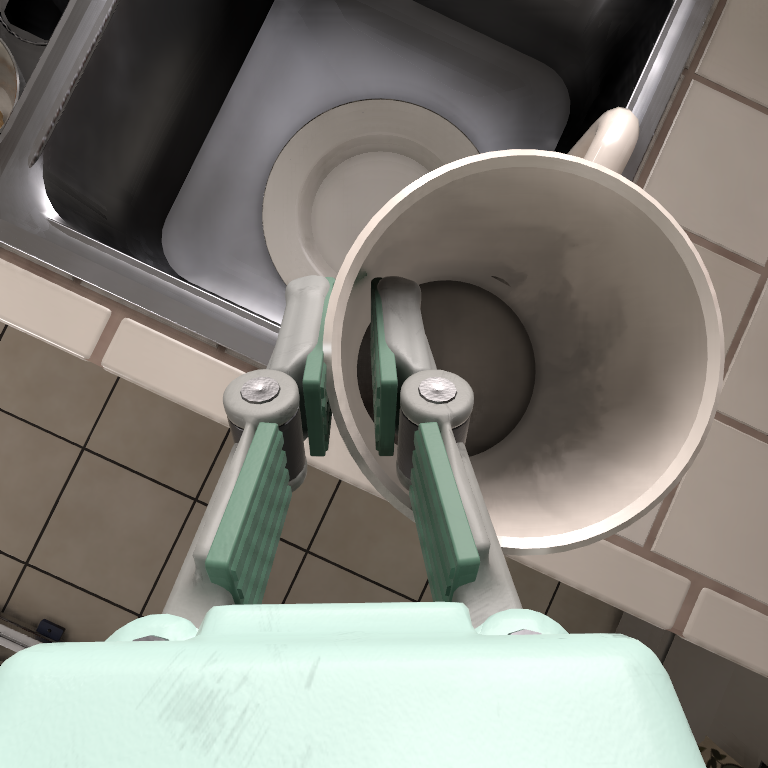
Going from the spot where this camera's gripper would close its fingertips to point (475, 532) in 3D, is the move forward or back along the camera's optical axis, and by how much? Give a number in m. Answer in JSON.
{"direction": "back", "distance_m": 0.056}

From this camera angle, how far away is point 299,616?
6.0 centimetres

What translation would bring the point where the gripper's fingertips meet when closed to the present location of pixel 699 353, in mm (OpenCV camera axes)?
(82, 3, -16)

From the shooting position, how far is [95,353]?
1.180ft

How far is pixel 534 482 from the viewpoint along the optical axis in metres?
0.160

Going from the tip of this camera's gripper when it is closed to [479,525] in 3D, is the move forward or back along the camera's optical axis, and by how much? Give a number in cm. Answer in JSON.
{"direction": "back", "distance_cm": 5.5}

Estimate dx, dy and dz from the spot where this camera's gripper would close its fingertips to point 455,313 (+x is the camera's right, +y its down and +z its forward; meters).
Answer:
(0.040, -0.021, 0.092)

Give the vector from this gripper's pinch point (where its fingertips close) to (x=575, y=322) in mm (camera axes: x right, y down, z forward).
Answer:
(76, -11, 45)

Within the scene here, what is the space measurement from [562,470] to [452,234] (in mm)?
81

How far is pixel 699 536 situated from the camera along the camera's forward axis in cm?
36.7

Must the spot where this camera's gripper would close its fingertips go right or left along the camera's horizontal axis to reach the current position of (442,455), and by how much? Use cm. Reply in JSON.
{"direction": "right", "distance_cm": 1.9}

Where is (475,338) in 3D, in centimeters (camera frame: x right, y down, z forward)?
(4.1, -2.0, 22.8)

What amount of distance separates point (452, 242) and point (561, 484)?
8.4 cm

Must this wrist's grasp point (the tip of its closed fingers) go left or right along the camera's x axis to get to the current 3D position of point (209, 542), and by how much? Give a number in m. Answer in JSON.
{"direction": "left", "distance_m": 0.018}

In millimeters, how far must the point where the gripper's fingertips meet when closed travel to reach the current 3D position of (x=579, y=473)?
75

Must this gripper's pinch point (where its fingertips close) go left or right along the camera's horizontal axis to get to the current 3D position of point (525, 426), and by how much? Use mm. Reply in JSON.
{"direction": "right", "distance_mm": 68}

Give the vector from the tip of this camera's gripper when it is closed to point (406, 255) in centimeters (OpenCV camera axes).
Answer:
(1.5, -3.0, 2.6)

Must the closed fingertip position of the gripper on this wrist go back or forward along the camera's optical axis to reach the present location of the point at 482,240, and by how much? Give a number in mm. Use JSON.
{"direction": "forward", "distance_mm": 34}

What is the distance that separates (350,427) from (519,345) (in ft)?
0.450

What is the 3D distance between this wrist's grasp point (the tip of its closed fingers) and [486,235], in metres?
0.063
